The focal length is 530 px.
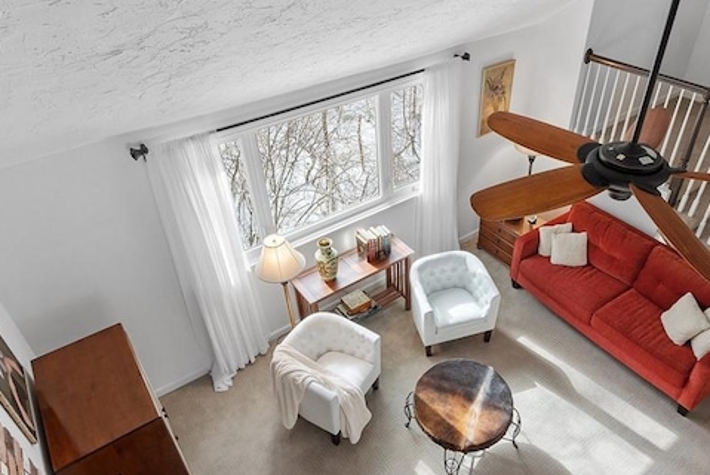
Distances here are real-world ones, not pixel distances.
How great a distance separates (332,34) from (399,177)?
2629mm

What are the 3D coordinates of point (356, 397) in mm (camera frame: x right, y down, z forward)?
(16, 1028, 3467)

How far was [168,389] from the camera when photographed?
4.15m

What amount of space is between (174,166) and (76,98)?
5.03 ft

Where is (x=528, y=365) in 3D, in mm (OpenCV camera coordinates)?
(1360, 1002, 4088)

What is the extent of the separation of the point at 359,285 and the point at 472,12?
2.48 metres

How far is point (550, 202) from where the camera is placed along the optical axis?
1541 millimetres

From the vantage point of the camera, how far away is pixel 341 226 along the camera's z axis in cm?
440

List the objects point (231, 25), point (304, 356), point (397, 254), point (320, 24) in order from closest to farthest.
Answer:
point (231, 25) < point (320, 24) < point (304, 356) < point (397, 254)

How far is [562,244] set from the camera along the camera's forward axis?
4344 mm

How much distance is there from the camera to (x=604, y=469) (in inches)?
133

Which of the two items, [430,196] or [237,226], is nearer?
[237,226]

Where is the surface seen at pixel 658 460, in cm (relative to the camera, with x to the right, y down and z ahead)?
(201, 147, 340)

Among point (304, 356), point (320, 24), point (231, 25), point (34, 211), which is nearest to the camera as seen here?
point (231, 25)

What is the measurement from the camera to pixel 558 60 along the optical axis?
4.71 meters

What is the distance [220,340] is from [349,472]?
1341mm

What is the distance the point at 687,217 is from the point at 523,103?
1812 millimetres

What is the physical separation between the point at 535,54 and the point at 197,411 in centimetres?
415

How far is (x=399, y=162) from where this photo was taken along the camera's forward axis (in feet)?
15.3

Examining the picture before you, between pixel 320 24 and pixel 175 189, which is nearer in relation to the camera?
pixel 320 24

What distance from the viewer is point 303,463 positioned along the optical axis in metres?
3.59

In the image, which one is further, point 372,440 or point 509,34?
point 509,34

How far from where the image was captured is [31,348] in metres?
3.36
